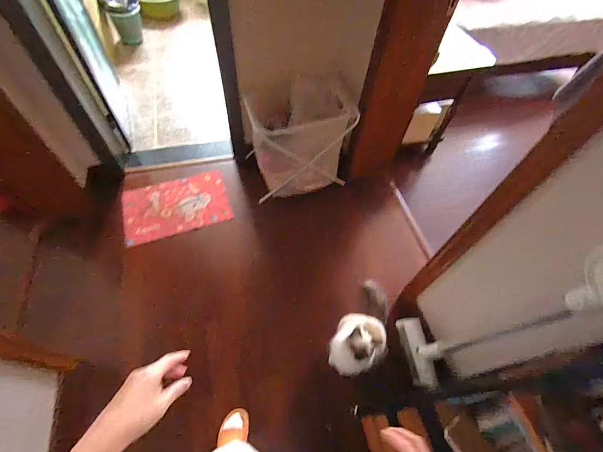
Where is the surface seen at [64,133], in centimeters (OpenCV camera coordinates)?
(-116.2, -45.4, 150.4)

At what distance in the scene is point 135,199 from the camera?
5.639 feet

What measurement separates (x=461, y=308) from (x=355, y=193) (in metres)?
0.873

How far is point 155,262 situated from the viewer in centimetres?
165.4

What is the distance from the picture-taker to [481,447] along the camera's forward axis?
3.095 feet

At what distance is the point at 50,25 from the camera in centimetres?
127.9

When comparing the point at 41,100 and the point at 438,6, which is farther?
the point at 41,100

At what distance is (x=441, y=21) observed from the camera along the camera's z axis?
1222mm

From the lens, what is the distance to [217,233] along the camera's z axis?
1.969m

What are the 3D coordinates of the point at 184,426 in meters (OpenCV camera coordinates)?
(-0.439, 0.756, 1.154)

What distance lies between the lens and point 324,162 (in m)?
1.679

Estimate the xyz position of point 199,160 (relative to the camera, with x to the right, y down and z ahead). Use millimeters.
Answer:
(-659, -423, 1971)

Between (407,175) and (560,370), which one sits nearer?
(560,370)

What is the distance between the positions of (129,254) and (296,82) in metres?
1.205

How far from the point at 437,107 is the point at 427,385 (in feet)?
4.849

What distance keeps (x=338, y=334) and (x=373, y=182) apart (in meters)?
0.935

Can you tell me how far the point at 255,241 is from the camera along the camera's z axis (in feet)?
6.606

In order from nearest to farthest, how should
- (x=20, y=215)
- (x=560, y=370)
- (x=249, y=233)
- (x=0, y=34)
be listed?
(x=560, y=370) < (x=0, y=34) < (x=20, y=215) < (x=249, y=233)

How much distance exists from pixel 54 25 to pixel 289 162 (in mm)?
1157

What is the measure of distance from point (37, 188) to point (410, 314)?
192.4 centimetres

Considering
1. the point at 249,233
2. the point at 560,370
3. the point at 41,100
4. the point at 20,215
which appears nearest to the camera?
the point at 560,370

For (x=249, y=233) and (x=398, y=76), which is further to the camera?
(x=249, y=233)

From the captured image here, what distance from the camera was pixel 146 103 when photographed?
2196mm
